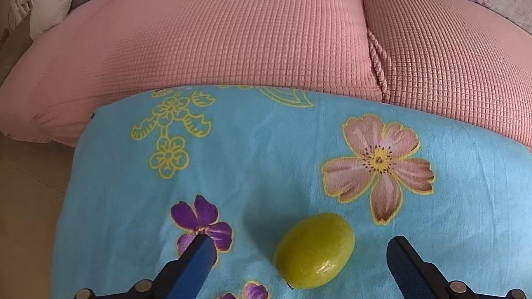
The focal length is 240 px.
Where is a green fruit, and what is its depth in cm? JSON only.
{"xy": [314, 249], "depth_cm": 12.2}
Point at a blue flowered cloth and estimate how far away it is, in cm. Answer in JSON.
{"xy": [232, 165], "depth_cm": 16.6}
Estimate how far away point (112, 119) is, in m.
0.18
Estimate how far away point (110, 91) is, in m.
0.25
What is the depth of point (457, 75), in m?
0.23
